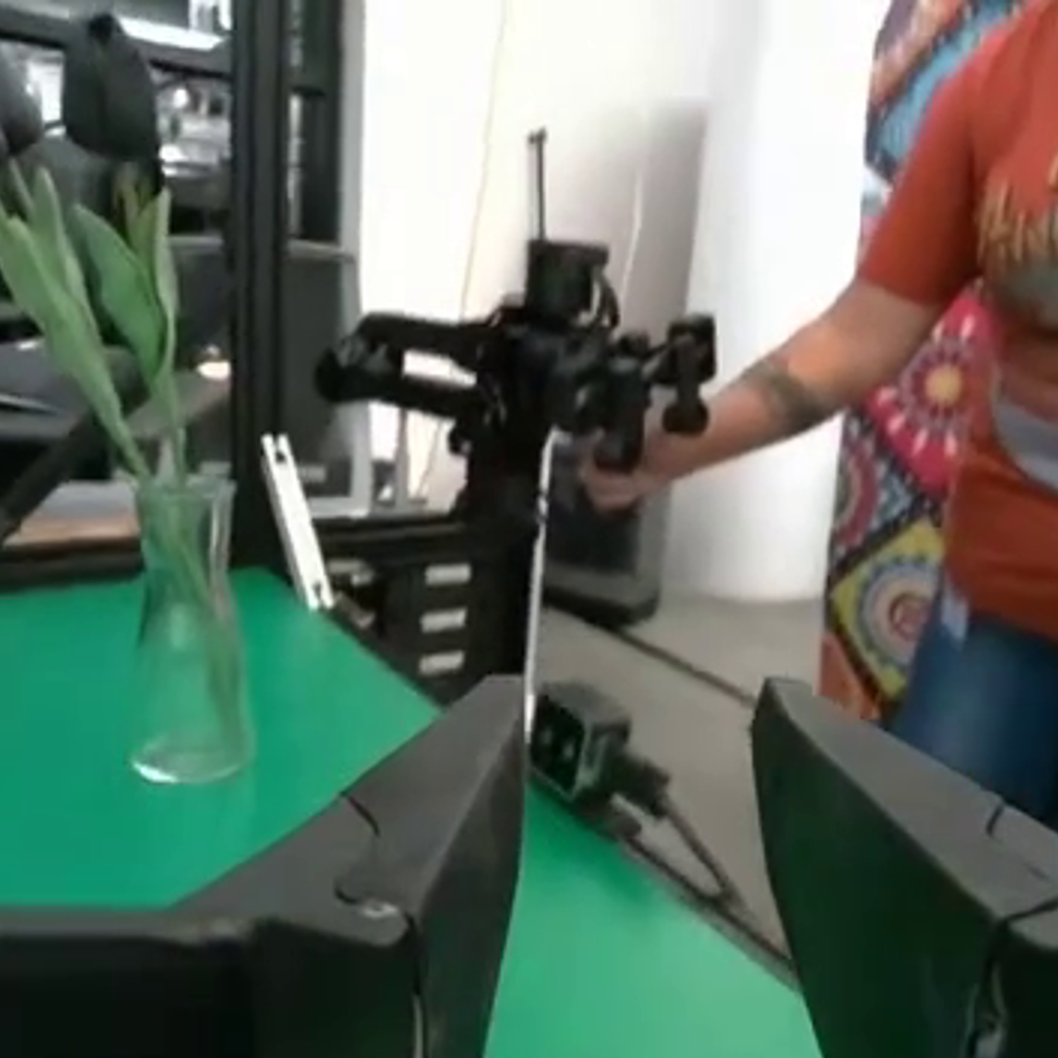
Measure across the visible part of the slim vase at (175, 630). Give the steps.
Actual size ~ 4.7 cm
Endpoints: (139, 630), (238, 630)
Size in the image = 238 - 139 = 99 px
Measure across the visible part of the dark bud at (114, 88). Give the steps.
Actual size ~ 3.4 cm
Endpoints: (64, 88), (154, 88)
Size in the image = 154 - 64 = 90 px
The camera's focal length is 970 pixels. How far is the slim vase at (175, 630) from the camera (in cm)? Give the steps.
Distance from the camera = focal length * actual size / size in the image = 970 * 4.7 / 99 = 46.1 cm
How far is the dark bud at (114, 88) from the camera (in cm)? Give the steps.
Distance from the camera = focal length * actual size / size in the image = 970 * 3.4 / 90 = 36.6 cm
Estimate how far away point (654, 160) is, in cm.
318.0
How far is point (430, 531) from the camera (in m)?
0.974
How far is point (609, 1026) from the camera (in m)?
0.352
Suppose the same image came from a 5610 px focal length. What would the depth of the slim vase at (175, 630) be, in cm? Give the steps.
Distance from the camera = focal length * actual size / size in the image = 5610 * 4.7 / 99 = 266.3 cm
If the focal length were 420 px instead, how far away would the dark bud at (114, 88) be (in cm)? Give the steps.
Distance from the camera = focal length * actual size / size in the image = 420 * 3.4 / 90 = 15.9 cm
